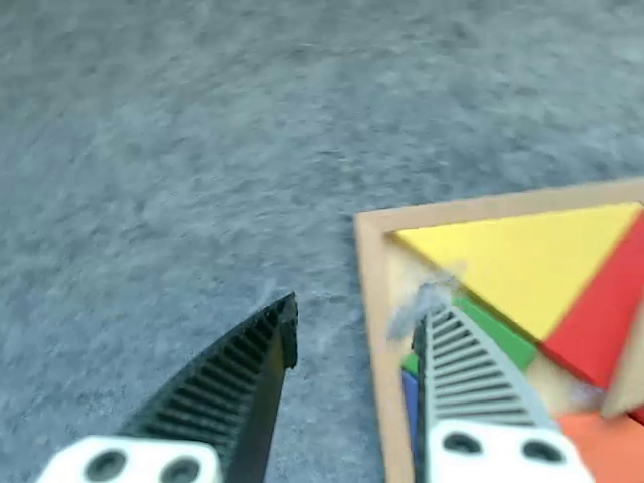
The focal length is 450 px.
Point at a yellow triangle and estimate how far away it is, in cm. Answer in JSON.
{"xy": [530, 264], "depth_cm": 17.1}
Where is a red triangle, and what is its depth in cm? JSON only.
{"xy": [587, 342], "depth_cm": 16.3}
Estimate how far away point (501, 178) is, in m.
0.19
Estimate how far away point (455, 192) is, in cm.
19.0
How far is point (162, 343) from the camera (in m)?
0.18
